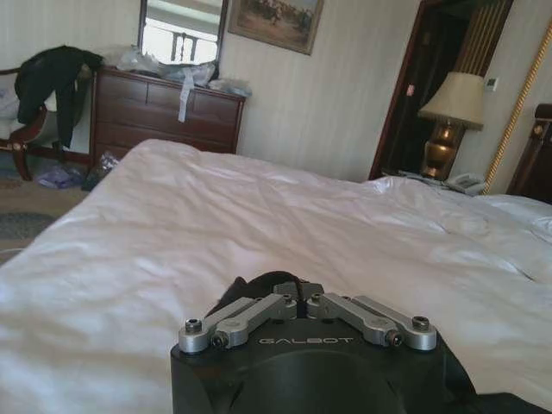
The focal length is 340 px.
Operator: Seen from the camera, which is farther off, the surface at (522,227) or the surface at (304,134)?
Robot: surface at (304,134)
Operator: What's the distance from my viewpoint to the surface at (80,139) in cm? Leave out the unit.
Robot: 298
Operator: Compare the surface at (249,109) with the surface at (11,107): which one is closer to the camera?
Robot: surface at (11,107)
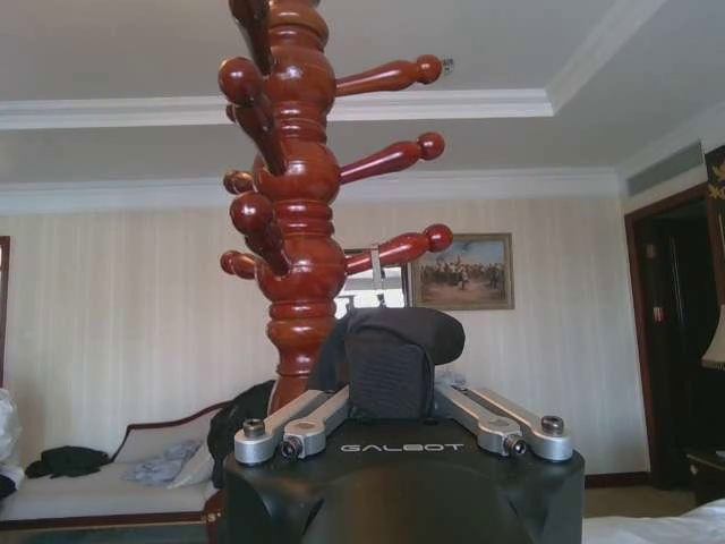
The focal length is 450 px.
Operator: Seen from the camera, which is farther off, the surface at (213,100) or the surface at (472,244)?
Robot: surface at (472,244)
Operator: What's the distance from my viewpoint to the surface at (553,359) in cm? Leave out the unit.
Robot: 351
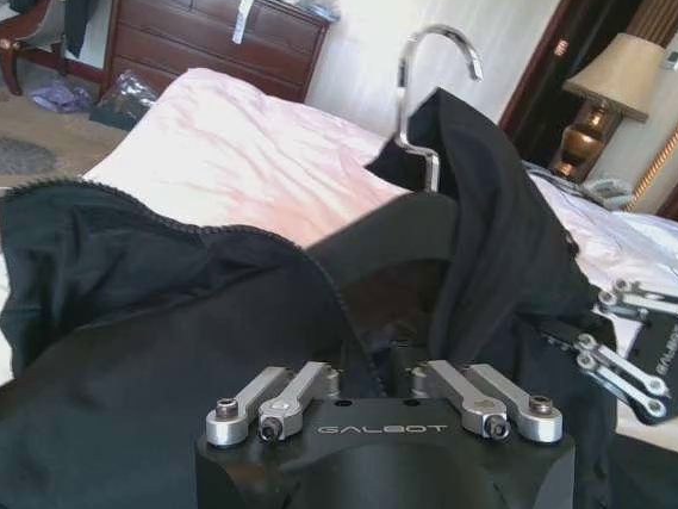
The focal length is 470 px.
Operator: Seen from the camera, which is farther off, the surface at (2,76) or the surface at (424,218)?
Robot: surface at (2,76)
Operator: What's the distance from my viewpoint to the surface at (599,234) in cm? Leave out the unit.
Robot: 126
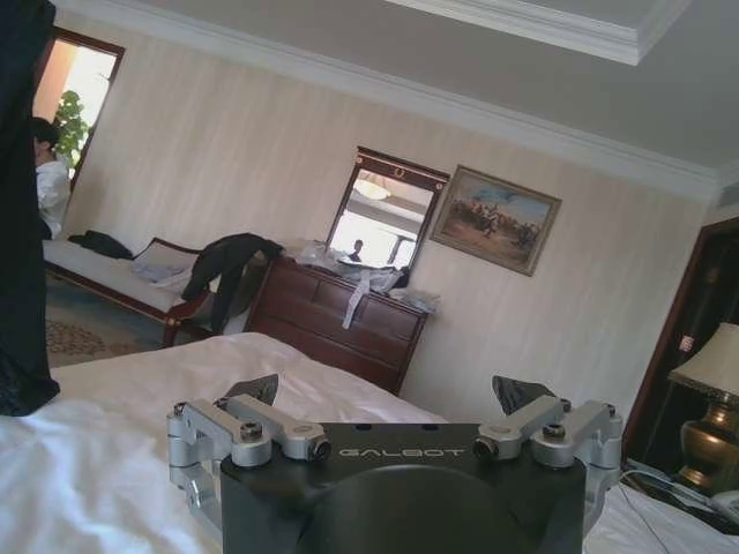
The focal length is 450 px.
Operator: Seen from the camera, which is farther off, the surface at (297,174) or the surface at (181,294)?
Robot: surface at (297,174)
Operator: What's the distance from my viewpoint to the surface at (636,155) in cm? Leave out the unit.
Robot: 328
